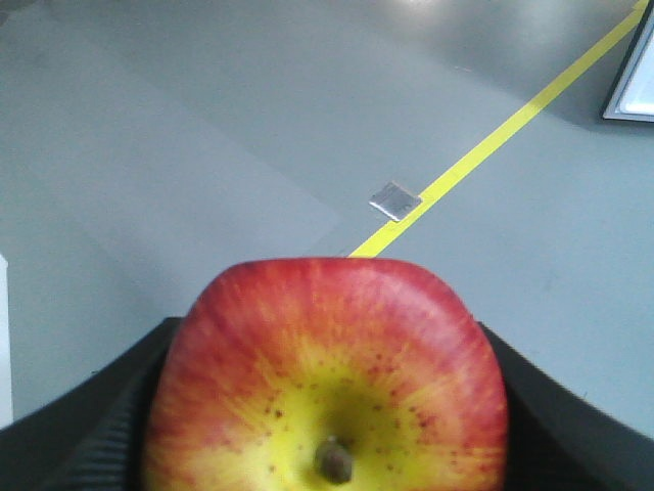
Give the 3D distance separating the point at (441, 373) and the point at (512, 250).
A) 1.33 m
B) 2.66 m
A)
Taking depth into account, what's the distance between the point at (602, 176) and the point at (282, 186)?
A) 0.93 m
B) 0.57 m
A)
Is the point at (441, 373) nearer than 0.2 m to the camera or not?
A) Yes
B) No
A)
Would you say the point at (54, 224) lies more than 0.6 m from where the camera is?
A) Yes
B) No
A)
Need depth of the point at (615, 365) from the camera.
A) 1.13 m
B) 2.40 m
A)
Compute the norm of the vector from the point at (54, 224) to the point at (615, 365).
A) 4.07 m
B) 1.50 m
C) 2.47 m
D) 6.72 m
B)
